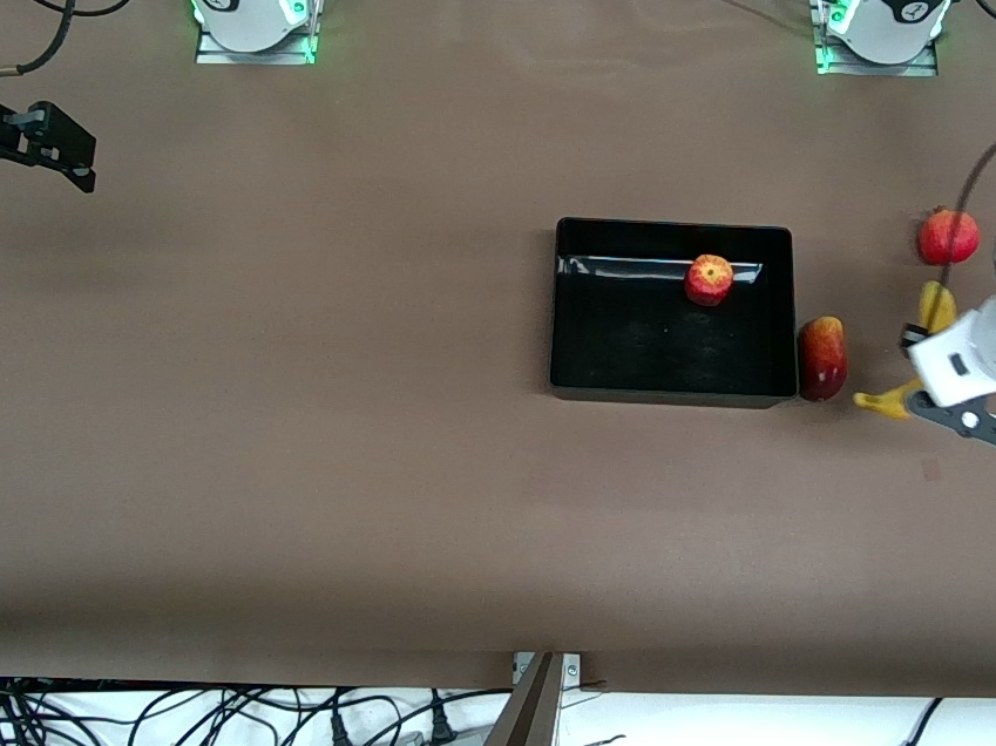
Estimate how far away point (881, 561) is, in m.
1.005
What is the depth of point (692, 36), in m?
1.264
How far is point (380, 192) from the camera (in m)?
1.183
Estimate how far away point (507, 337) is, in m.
1.105
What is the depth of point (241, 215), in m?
1.167
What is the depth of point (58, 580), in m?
0.997
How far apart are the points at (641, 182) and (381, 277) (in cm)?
42.1
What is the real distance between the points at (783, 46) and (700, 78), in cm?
15.3
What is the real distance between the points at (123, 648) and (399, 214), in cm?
68.7
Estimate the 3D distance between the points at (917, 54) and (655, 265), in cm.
58.3
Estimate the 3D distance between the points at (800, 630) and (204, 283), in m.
0.962
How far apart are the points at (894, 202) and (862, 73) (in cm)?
23.6
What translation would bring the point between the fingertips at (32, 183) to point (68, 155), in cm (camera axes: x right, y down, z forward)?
6.9, -1.3, -5.7
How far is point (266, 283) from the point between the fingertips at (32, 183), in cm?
45.1
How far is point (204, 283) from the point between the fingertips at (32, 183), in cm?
45.2
